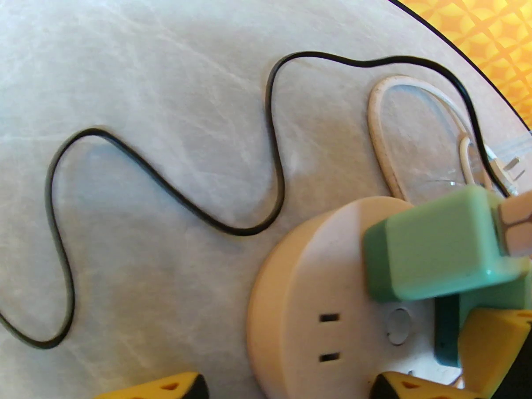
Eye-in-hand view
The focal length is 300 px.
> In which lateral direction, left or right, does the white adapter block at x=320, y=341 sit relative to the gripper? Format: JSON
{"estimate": "right"}
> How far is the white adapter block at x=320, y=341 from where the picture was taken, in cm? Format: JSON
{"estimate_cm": 8.4}
